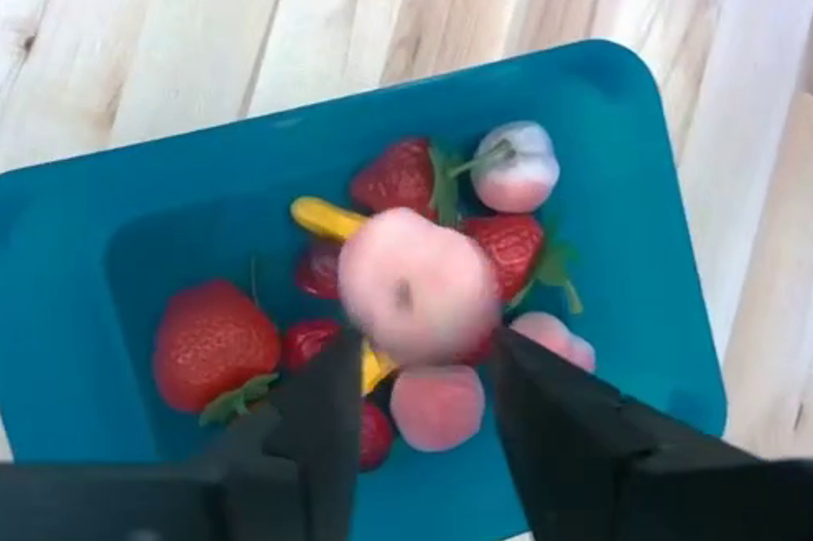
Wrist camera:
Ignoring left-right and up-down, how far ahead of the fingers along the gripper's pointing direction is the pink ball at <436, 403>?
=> about 57mm
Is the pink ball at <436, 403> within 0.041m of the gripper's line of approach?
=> nope
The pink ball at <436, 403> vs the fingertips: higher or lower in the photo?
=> lower
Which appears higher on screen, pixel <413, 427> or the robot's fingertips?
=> the robot's fingertips
